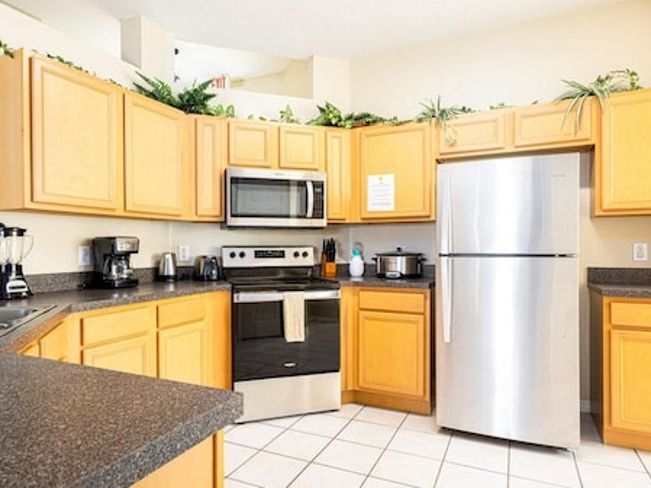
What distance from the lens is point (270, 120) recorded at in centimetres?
332

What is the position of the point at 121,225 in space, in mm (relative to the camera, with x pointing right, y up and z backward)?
(-1371, 125, -2922)

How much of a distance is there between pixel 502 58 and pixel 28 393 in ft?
11.6

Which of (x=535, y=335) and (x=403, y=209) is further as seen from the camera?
(x=403, y=209)

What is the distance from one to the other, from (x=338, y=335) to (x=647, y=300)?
5.77 feet

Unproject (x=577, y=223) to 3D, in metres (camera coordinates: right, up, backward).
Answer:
(1.34, 0.11, -2.41)

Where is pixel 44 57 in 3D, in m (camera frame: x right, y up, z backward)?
(-1.34, 0.89, -2.08)

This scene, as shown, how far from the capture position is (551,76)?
10.5 ft

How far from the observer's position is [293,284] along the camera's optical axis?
9.85 feet

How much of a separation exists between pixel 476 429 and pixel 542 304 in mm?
819

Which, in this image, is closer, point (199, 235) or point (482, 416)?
point (482, 416)

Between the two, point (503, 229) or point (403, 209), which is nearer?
point (503, 229)

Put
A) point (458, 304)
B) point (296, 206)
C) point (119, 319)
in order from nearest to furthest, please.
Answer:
point (119, 319)
point (458, 304)
point (296, 206)

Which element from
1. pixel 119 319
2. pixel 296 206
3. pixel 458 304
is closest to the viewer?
pixel 119 319

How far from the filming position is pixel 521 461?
2359mm

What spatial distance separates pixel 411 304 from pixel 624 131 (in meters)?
1.60

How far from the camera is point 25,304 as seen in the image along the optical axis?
6.31ft

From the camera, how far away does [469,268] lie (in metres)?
2.61

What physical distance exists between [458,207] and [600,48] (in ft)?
5.24

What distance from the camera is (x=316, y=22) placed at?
3.20 metres

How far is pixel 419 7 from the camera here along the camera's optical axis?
3.02 meters

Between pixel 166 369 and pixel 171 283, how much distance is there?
2.27 ft

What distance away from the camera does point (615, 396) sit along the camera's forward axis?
8.15 feet
